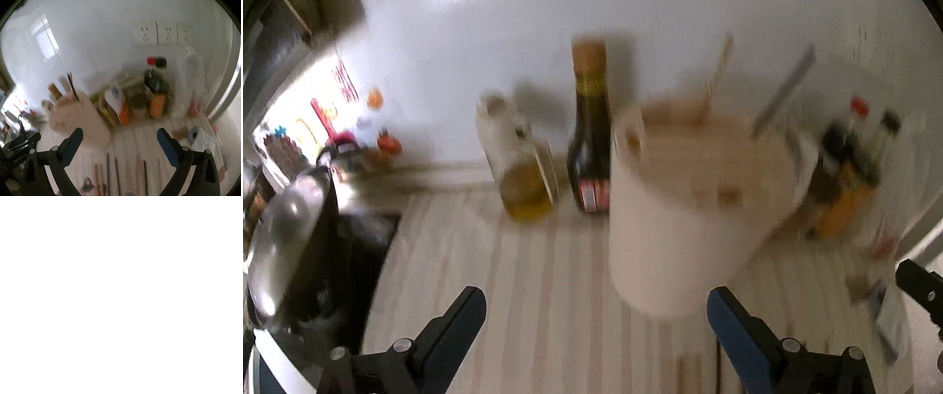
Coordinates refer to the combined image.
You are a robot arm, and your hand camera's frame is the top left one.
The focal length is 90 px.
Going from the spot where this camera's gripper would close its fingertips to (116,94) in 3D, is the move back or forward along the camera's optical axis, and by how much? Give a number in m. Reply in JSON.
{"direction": "forward", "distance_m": 0.170}

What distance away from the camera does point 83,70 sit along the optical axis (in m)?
0.31

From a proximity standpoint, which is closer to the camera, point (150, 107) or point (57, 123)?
point (57, 123)

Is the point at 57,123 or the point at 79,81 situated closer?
the point at 57,123

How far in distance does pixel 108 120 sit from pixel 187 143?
0.34 meters

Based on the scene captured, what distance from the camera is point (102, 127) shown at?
0.31 m

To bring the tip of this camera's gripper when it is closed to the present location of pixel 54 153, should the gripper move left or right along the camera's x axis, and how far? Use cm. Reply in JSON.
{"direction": "left", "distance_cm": 5.8}

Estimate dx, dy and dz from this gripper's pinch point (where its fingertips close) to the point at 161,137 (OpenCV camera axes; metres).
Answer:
(0.046, 0.001, -0.037)

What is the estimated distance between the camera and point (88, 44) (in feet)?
0.81

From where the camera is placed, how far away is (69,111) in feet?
0.75

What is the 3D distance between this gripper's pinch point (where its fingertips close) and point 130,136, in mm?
253

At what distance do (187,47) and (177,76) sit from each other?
0.21 metres

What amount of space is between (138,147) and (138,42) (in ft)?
1.25

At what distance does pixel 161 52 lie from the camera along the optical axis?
294 millimetres

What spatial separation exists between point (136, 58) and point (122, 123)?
0.24 m

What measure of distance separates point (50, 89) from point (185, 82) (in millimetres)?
468

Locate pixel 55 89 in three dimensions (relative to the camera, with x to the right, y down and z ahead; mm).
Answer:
(-254, -53, 301)

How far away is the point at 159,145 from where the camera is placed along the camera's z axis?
30.9cm

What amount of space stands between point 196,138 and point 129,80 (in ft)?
1.23

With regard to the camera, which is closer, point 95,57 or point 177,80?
point 177,80

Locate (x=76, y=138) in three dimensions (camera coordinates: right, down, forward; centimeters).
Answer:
(-4.8, 3.9, 9.0)

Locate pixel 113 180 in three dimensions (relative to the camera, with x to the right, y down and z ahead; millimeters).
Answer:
(-24, 282, 252)

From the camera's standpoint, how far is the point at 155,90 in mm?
268

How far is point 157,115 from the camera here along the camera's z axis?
1.113 feet

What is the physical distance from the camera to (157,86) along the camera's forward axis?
0.875ft
